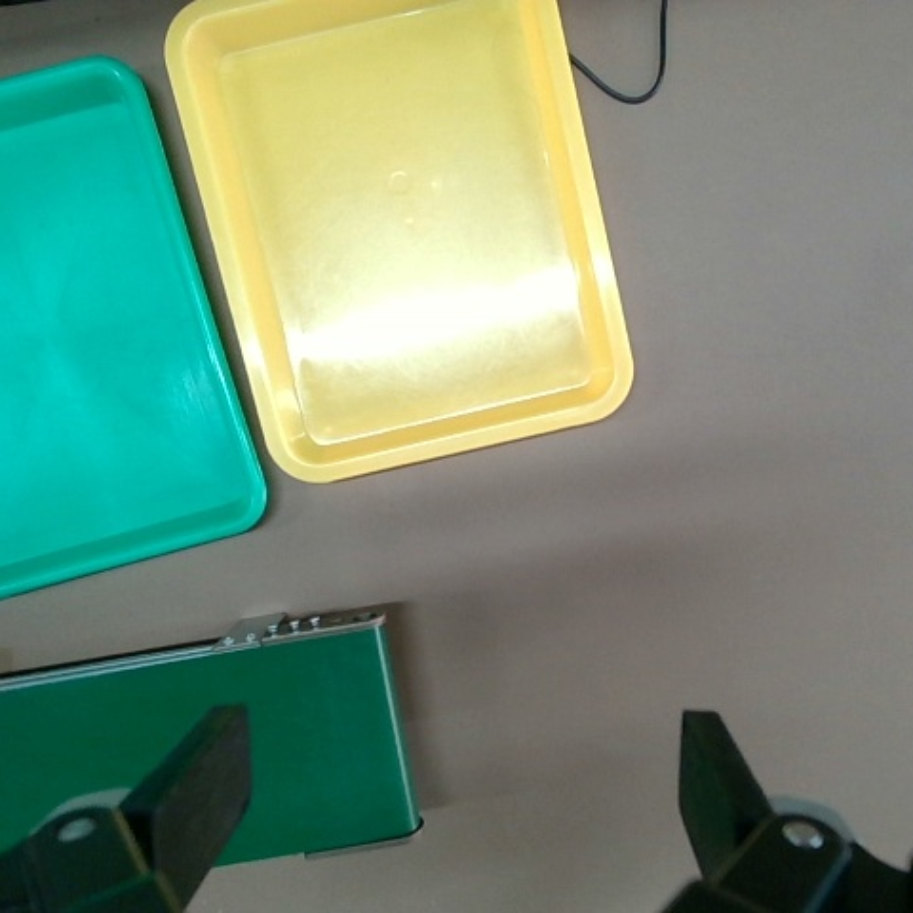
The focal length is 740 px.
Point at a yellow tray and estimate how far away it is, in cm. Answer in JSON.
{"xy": [400, 227], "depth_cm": 53.0}
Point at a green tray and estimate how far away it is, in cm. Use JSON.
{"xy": [59, 324], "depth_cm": 52.8}
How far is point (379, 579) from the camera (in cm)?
55.6
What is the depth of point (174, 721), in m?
0.488
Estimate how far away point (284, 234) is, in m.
0.528
